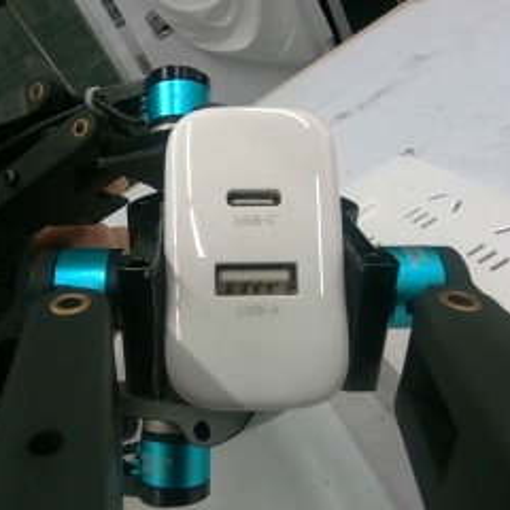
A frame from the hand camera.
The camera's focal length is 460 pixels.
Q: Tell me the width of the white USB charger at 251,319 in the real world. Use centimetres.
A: 3.2
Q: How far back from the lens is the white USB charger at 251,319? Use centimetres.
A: 8.1
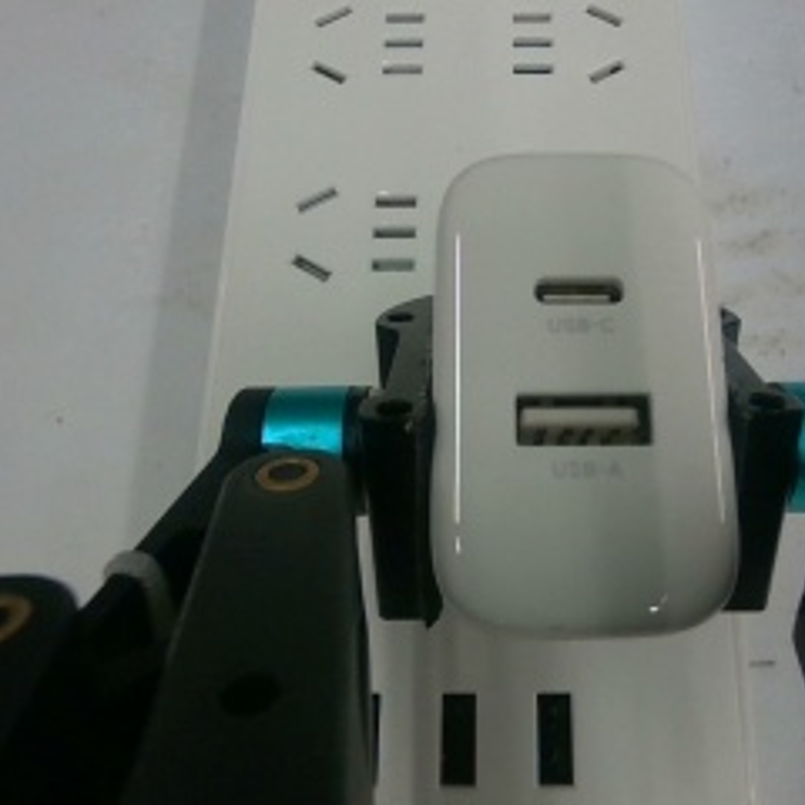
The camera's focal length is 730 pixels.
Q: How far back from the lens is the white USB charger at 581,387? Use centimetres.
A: 8.6
